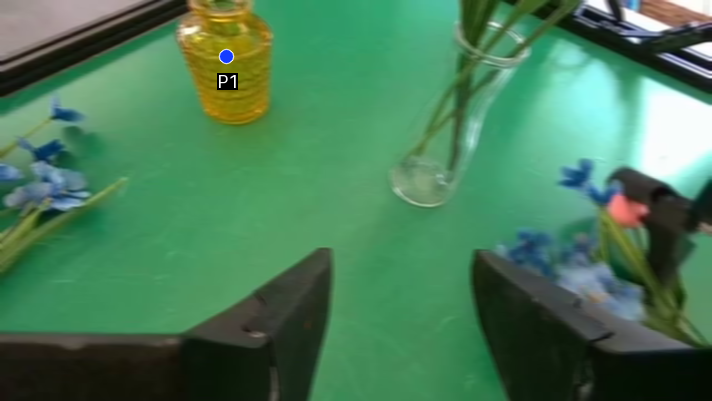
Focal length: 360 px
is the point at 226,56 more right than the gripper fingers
nope
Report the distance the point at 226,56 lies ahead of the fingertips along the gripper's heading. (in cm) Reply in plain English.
The approach depth from the fingertips to the point at 226,56 is about 20.6 cm.
